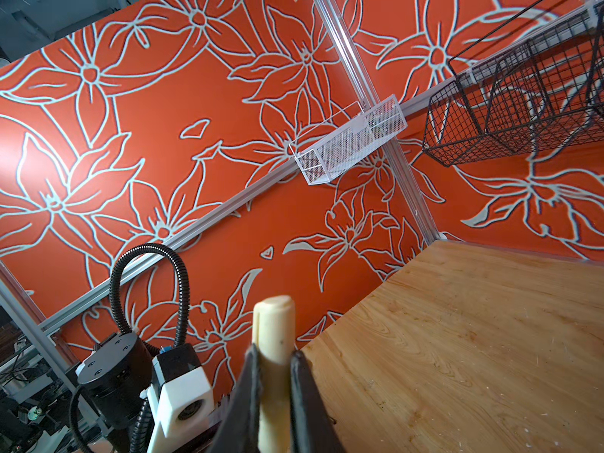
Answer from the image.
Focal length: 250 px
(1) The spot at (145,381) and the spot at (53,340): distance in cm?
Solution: 53.6 centimetres.
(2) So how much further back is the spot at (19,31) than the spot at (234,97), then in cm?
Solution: 98.8 centimetres.
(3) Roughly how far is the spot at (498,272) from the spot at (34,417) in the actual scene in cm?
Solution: 156.0 centimetres.
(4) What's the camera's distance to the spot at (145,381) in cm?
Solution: 23.8 centimetres.
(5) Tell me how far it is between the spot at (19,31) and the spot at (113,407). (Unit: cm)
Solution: 286.7 centimetres.
